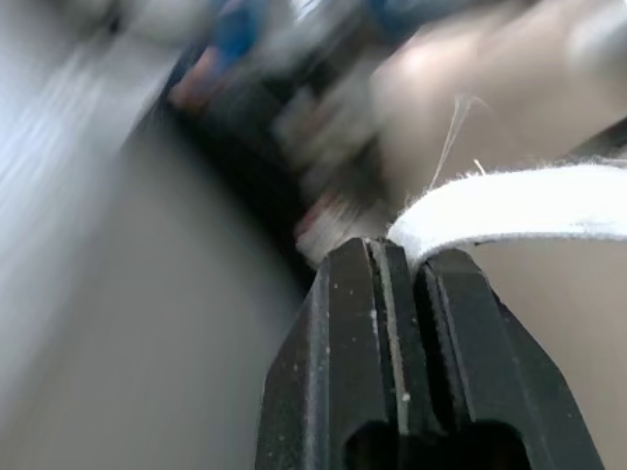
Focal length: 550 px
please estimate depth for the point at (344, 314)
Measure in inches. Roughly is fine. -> 3 inches.
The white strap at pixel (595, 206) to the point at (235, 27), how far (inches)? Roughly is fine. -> 10 inches.
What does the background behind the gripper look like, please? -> Blurred grey and beige surfaces with clutter
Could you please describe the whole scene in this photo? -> A black two-jawed gripper points up from the bottom of the photo, with a white, fuzzy-edged strip at its tips that curves away to the right. Behind it, the background is heavily blurred, with a grey area on the left, beige areas on the right and a jumble of dark, blue and pale shapes towards the top.
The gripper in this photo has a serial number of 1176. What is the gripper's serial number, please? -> 1176
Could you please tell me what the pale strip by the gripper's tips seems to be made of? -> It seems to be made of fabric, as it has fuzzy edges and loose threads.
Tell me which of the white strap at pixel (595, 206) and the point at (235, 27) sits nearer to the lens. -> The white strap at pixel (595, 206).
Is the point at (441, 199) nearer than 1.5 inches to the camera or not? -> No.
